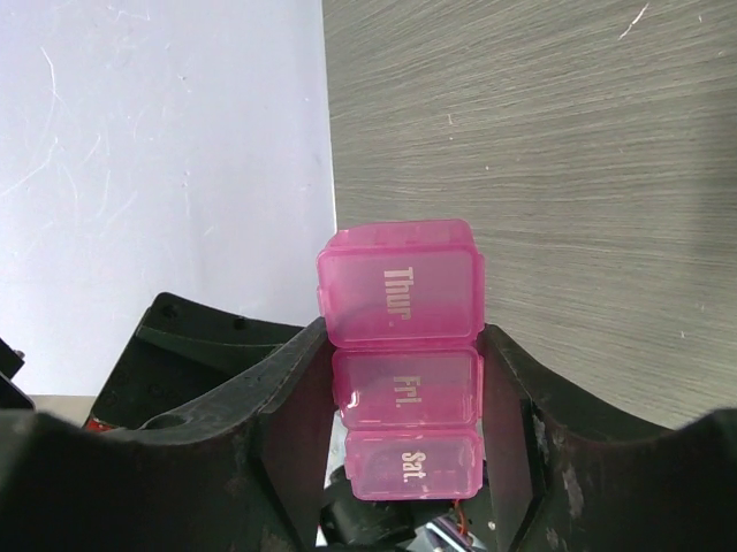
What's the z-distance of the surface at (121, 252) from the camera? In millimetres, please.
631mm.
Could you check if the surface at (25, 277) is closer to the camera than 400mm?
no
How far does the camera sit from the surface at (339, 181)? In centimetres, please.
Its depth is about 66cm.
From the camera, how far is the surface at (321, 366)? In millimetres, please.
The depth is 124mm.
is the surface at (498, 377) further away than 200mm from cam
no
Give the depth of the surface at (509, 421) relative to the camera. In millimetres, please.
Close to 95mm.
